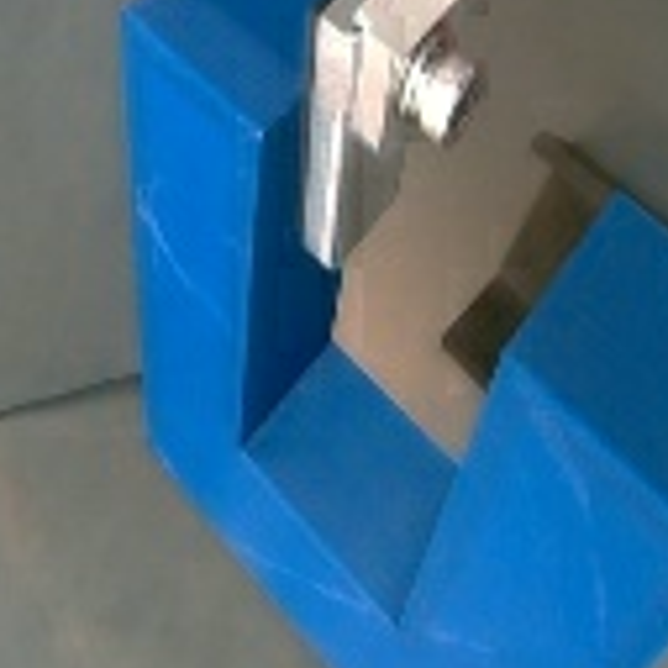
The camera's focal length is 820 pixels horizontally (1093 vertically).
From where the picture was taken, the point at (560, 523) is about 118 mm away.
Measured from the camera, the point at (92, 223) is 477 mm away.
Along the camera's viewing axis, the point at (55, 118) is 453 mm out.
